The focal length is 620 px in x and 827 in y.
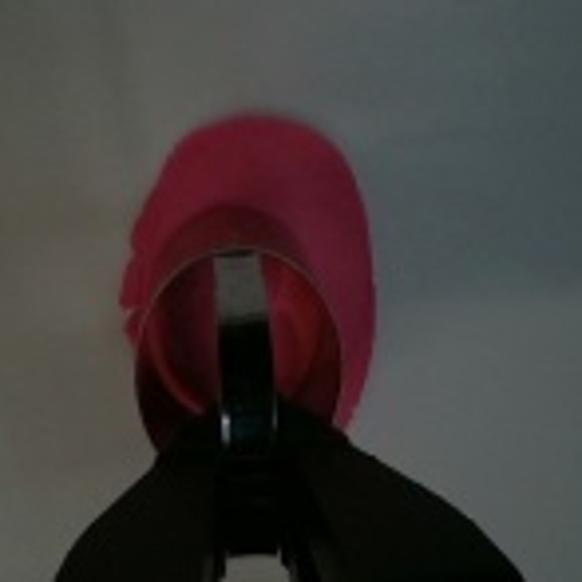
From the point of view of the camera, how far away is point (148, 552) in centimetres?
8.0

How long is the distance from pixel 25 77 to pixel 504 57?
0.505 ft

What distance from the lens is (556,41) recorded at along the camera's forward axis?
0.215m

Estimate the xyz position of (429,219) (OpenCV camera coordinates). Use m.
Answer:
(0.047, -0.018, 0.224)

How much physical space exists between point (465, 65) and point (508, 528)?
13.9cm

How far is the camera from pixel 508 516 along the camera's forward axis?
0.258 meters

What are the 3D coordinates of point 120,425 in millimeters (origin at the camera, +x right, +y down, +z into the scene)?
(-64, 38, 226)

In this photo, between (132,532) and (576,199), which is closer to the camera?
(132,532)

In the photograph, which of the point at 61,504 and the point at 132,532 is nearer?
the point at 132,532

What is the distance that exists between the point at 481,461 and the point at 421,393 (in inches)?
1.36

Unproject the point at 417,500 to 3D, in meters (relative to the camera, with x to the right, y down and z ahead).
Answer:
(0.019, 0.023, 0.093)

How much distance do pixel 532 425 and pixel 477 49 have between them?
10.9 centimetres

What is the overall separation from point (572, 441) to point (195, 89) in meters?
0.175

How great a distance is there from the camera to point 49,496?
0.230 m

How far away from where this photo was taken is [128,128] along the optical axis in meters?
0.201

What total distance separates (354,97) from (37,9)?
10.2 cm

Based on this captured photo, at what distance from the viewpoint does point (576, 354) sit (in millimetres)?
244

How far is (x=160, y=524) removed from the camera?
0.285ft

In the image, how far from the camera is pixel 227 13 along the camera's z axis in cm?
19.8

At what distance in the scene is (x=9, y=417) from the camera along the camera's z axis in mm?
221

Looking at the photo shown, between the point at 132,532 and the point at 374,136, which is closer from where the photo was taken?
the point at 132,532
